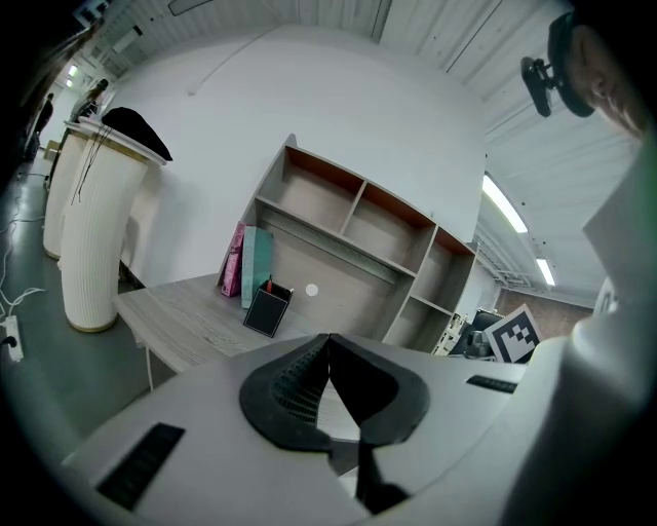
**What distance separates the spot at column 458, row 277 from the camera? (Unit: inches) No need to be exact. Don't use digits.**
Twenty-two inches

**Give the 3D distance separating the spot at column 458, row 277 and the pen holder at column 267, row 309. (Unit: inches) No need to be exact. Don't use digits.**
Twenty-nine inches

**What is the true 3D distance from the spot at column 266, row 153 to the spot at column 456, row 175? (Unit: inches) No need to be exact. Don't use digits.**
Thirty-eight inches

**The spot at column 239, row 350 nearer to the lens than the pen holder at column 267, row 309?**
Yes

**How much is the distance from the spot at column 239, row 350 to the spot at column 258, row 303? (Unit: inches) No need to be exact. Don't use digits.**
Five inches

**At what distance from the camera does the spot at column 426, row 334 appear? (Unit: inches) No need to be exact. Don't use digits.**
Twenty-three inches

